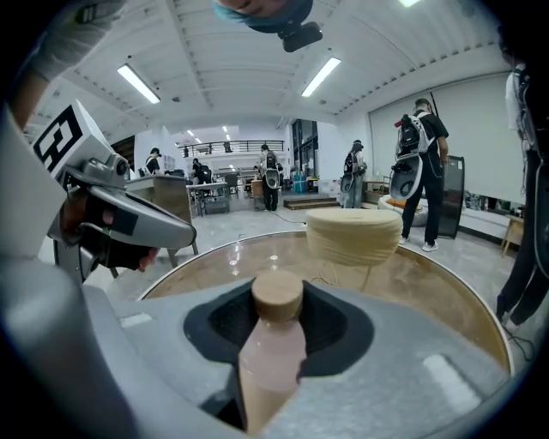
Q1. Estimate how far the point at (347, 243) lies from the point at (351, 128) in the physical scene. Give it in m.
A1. 4.584 metres

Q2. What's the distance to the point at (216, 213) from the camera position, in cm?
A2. 337.6 centimetres

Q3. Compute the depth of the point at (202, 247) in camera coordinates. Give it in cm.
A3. 140.6 centimetres

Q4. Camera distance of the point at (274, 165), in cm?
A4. 294.0 centimetres

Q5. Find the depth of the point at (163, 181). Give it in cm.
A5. 73.6 centimetres

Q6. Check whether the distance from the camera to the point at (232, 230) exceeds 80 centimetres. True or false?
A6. True

